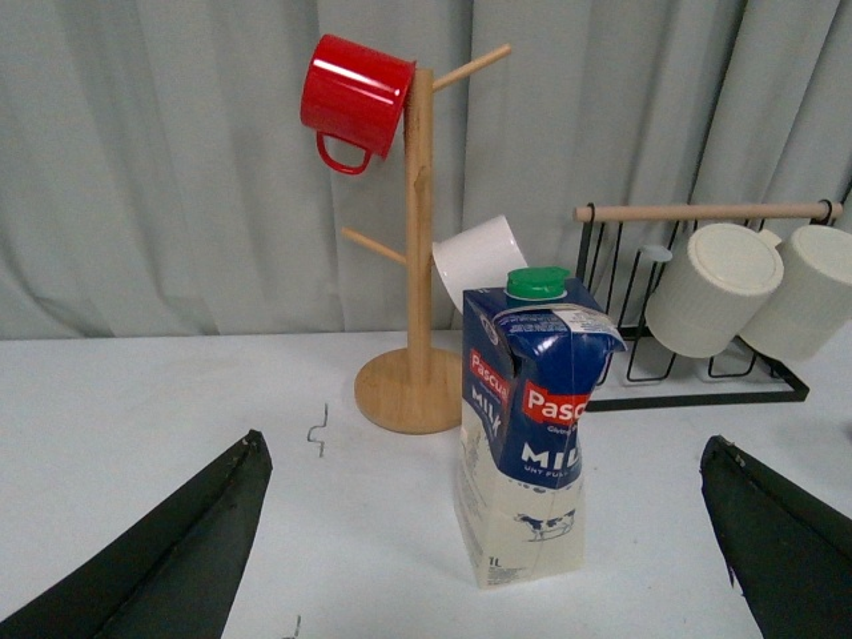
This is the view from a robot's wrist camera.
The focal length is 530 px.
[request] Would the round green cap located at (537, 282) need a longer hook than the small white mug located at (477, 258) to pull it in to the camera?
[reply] no
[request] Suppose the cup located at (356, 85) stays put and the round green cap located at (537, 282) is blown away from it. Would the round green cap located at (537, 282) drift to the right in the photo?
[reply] yes
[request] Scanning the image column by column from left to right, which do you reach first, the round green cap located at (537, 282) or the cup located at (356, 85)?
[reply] the cup
